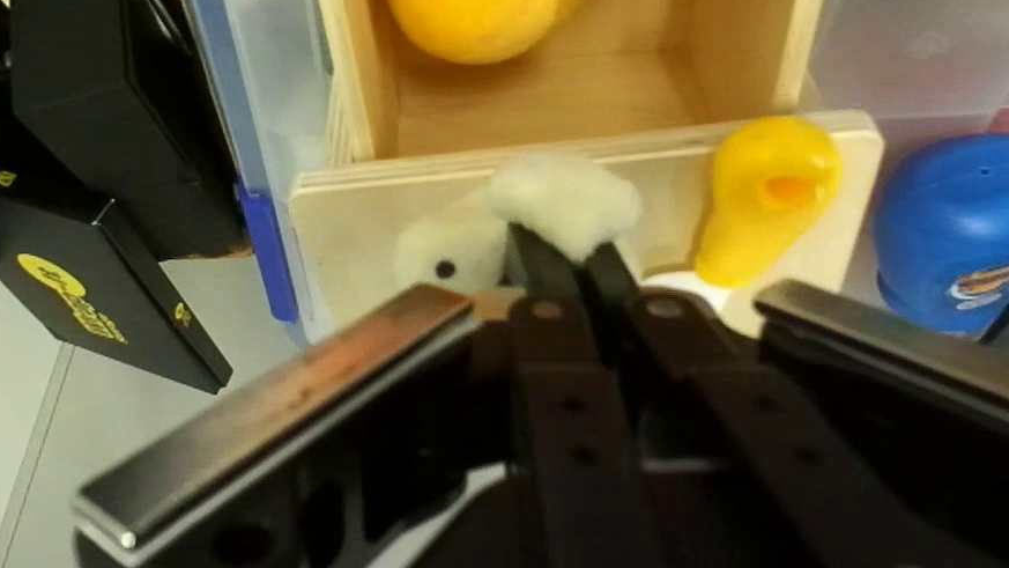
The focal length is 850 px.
i need the depth for the small glossy yellow toy at (779, 163)
(in centimeters)
Answer: 18.9 cm
How wide is the small glossy yellow toy at (779, 163) from the gripper's point of view, in centimeters?
Answer: 2.8 cm
